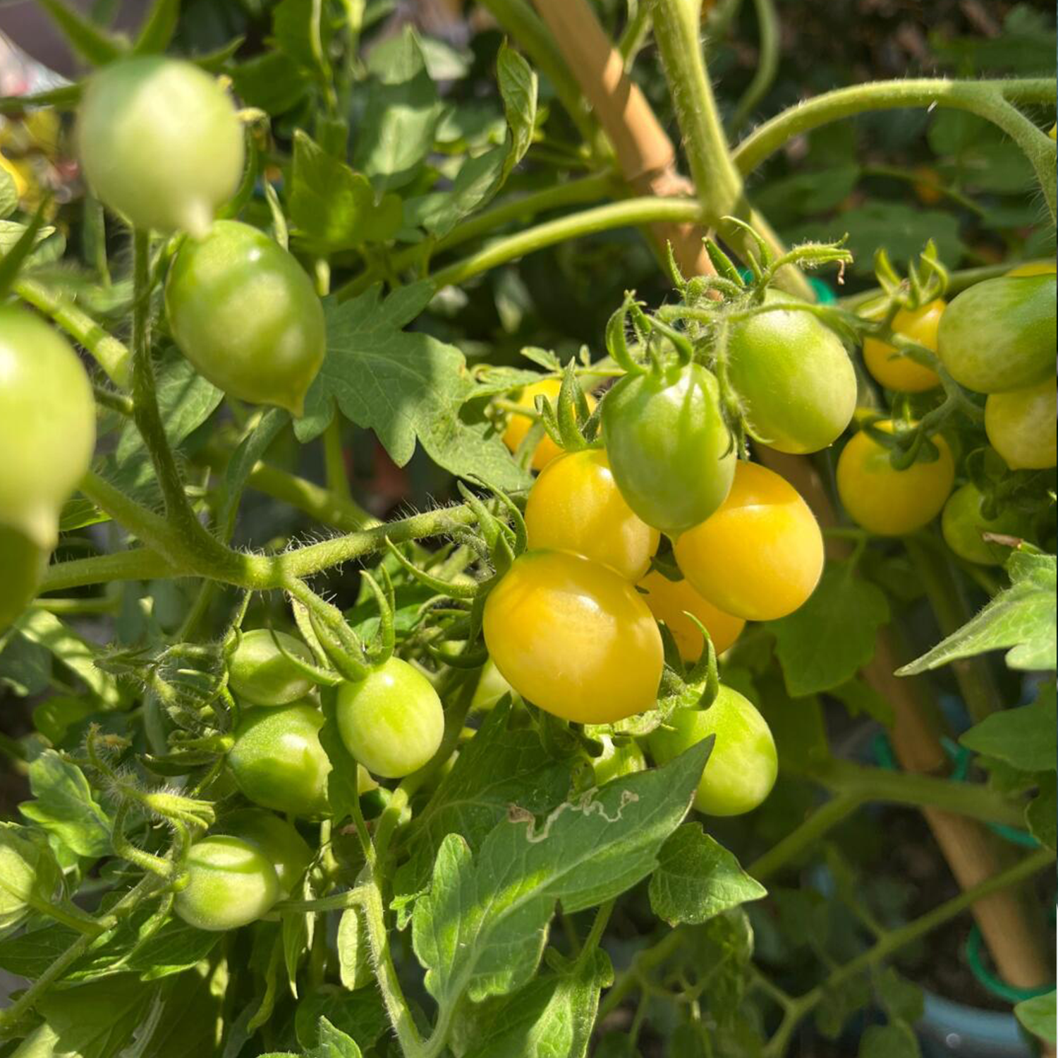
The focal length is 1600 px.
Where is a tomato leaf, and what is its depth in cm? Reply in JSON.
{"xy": [539, 874], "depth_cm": 28.0}
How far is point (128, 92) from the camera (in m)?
0.219
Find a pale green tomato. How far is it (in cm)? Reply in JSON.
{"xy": [160, 142], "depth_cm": 22.0}
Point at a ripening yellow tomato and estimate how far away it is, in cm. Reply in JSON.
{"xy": [575, 638], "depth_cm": 27.1}
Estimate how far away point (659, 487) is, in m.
0.258
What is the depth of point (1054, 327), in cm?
29.1
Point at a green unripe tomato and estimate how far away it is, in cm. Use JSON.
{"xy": [245, 315], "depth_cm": 24.3}
